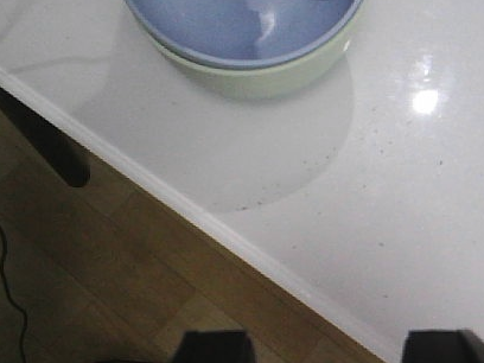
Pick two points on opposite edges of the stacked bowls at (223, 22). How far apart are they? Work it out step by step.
Actual span ≈ 10.8 cm
Opposite edges: (140, 22), (351, 22)
Apparent span = 351 − 140 = 211 px
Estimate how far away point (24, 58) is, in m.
0.384
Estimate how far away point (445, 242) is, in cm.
32.0
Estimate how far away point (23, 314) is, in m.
1.141
